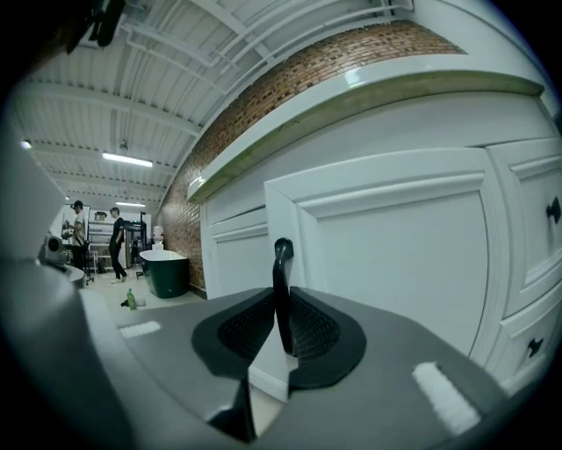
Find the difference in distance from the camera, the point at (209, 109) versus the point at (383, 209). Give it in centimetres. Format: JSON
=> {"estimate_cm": 158.8}
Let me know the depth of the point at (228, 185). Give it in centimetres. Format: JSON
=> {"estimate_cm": 29.6}
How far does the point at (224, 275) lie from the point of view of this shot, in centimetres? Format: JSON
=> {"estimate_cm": 30.0}
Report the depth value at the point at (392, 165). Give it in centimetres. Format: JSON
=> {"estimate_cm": 11.1}
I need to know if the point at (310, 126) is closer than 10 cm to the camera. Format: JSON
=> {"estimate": false}
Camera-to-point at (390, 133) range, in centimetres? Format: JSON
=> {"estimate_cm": 11.2}
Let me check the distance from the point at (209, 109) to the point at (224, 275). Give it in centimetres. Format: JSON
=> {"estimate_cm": 277.7}
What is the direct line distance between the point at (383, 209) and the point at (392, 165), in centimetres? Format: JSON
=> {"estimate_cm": 5.0}
